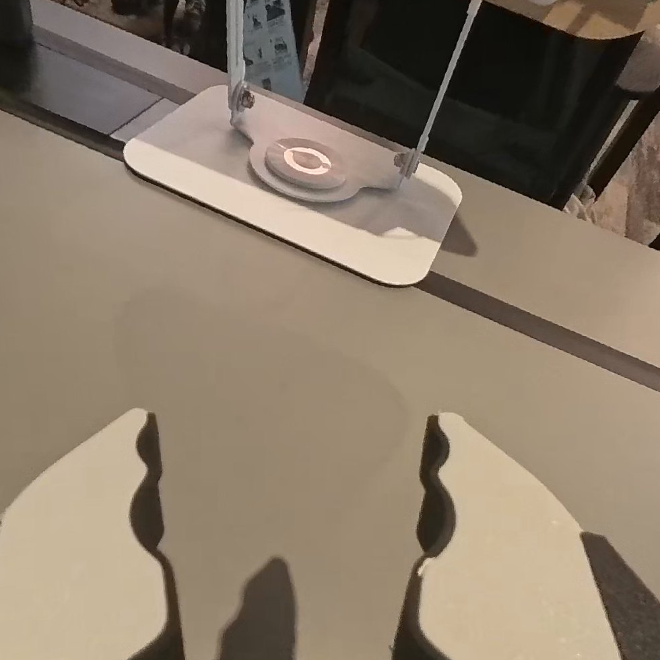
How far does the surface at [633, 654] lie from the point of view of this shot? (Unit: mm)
64
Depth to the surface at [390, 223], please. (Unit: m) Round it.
0.42
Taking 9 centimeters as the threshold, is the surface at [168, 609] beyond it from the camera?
No
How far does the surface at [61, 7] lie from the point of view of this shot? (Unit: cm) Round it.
55
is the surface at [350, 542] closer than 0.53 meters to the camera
Yes
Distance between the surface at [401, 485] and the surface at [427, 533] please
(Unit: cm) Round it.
17
